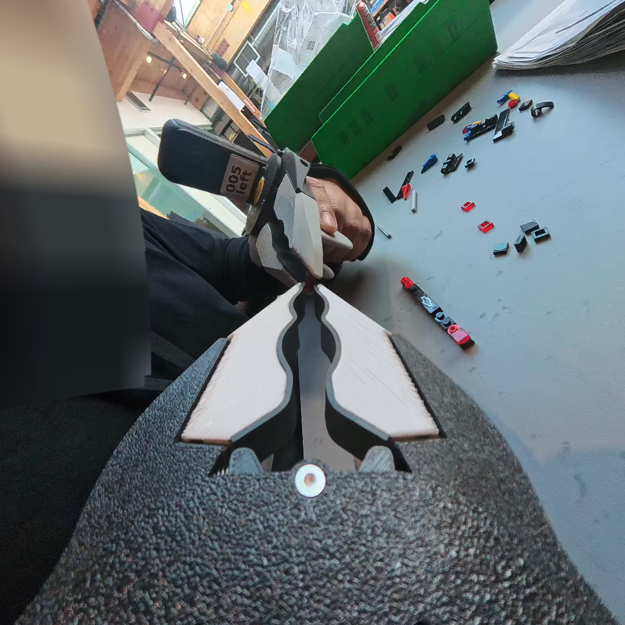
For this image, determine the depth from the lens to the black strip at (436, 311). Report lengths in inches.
approx. 7.3 in
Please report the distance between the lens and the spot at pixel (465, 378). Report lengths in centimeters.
approx. 15.4 cm
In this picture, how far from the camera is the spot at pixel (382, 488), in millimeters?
approx. 51 mm
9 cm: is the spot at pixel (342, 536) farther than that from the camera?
no
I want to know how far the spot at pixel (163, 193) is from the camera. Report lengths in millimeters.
approx. 3861 mm
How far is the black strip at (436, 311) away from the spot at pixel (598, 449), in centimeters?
approx. 10.2 cm
